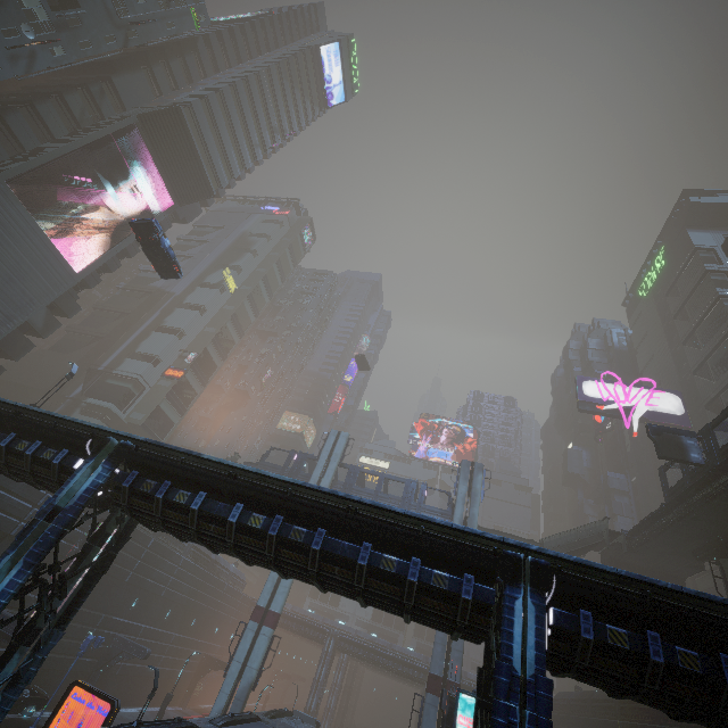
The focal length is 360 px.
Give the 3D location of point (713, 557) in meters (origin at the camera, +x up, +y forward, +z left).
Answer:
(-13.72, 25.75, -24.74)

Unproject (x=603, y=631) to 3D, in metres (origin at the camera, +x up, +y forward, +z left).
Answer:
(-6.04, 8.21, -5.40)

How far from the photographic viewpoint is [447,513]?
34062mm

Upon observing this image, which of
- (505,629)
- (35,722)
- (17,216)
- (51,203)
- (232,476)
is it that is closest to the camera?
(505,629)

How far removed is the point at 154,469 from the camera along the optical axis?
12.0m

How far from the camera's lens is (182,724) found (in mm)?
13711

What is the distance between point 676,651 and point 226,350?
6593 centimetres

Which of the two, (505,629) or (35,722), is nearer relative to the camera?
(505,629)

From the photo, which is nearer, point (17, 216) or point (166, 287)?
point (17, 216)

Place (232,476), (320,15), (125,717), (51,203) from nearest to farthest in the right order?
1. (232,476)
2. (125,717)
3. (51,203)
4. (320,15)

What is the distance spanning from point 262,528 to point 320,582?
2.29 m

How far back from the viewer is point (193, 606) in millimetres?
40188

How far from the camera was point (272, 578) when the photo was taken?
30.6 metres

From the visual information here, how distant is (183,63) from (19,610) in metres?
56.6

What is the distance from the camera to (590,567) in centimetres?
873

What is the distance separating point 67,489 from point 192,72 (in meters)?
53.8

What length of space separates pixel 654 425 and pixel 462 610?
23.6 m

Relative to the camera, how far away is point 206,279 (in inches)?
2638

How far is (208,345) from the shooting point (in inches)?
2382

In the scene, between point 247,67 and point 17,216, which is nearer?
point 17,216

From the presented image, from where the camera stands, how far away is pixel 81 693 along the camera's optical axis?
2797cm

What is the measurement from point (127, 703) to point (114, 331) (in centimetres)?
4832

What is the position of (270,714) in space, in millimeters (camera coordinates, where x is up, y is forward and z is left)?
(-21661, 22469, 5793)
